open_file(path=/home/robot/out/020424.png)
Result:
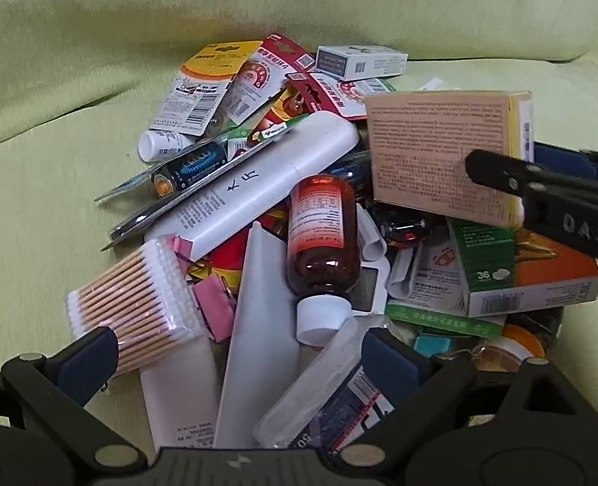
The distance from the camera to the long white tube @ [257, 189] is 258 mm.
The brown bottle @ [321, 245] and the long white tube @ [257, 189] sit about 61 mm from each other.
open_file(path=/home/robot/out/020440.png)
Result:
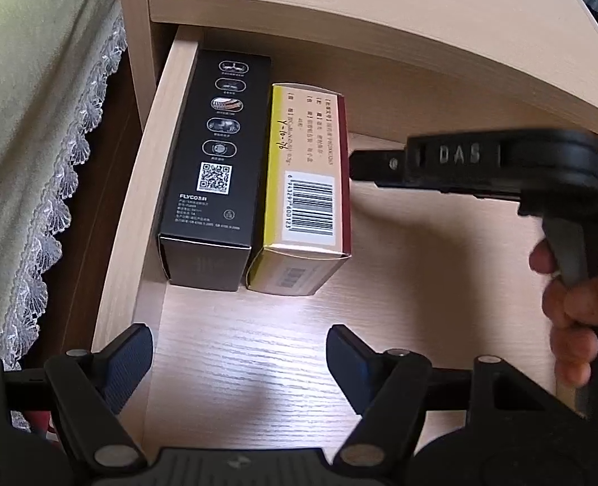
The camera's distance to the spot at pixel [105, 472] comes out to 54 mm.
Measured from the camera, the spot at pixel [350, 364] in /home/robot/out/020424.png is 176 mm away.
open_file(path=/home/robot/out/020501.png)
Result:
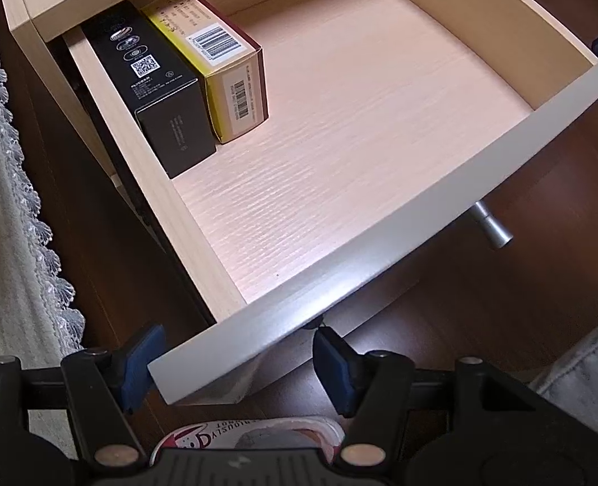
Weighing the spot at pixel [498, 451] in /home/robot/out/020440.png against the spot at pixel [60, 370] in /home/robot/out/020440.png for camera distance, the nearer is the spot at pixel [498, 451] in /home/robot/out/020440.png.
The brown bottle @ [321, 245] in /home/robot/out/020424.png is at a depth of 226 mm.
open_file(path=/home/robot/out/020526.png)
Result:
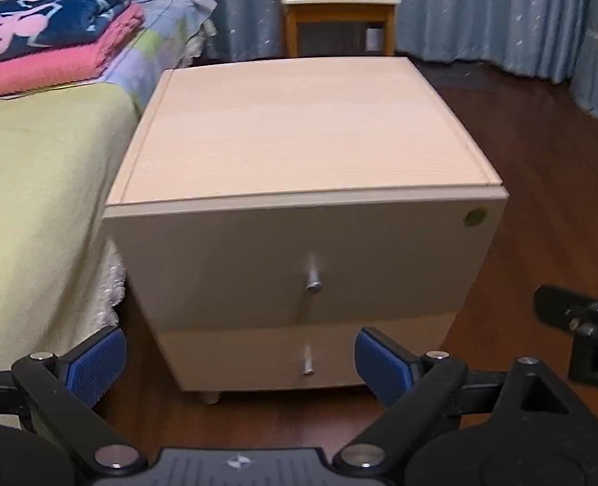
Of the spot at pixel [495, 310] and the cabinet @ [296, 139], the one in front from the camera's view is the cabinet @ [296, 139].
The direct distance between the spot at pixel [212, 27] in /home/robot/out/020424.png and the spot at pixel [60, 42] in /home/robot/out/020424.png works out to 147 mm.
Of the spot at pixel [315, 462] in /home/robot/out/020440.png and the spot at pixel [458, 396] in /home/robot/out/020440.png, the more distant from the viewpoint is the spot at pixel [458, 396] in /home/robot/out/020440.png.
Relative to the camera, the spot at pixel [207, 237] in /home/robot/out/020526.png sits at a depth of 425 mm.
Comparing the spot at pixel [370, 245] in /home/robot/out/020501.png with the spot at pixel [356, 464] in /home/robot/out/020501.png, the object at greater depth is the spot at pixel [370, 245] in /home/robot/out/020501.png.
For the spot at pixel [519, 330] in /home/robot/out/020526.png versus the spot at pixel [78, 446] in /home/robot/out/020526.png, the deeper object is the spot at pixel [519, 330] in /home/robot/out/020526.png.
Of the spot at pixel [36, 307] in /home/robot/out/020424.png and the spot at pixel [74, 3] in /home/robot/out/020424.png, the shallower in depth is the spot at pixel [36, 307] in /home/robot/out/020424.png.
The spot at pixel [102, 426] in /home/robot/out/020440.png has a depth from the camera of 65 mm.
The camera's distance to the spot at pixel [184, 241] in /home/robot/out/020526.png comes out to 427 mm.
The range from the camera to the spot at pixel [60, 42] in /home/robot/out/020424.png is 300 mm.
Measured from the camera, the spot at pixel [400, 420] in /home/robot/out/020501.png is 74 mm away.
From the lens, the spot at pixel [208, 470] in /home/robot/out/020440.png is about 57 mm away.
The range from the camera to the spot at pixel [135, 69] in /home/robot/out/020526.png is 823 mm.
